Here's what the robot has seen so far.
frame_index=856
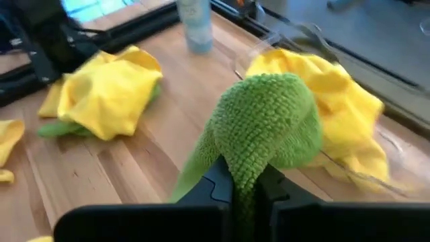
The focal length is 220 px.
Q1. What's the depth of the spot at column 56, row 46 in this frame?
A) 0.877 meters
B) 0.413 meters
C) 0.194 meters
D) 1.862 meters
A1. B

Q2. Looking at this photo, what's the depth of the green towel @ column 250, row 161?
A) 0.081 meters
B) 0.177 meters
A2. A

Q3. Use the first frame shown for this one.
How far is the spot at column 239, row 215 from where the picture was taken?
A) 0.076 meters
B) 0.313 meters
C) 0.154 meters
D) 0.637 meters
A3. A

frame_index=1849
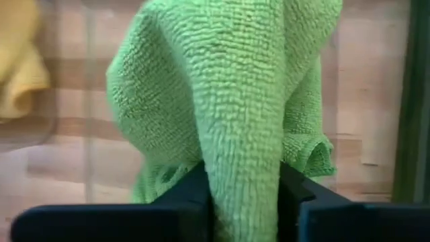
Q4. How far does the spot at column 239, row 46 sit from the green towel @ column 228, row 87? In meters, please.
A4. 0.012 meters

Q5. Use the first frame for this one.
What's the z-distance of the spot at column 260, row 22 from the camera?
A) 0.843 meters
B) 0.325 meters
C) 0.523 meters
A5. C

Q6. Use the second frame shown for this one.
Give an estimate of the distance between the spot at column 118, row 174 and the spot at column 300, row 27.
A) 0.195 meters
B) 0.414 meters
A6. A

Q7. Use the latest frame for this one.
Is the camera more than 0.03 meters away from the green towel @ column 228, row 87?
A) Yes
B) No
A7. A

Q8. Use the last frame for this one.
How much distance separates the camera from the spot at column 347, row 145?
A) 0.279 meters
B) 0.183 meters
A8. B

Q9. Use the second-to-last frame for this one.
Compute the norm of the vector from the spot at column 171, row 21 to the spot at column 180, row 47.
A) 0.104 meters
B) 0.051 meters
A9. A

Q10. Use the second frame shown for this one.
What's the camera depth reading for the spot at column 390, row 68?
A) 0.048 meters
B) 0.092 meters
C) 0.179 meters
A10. C

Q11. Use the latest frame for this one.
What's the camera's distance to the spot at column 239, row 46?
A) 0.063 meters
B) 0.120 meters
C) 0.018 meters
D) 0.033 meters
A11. A

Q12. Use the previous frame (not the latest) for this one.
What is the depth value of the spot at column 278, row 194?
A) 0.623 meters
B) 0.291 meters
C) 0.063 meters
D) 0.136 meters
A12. C

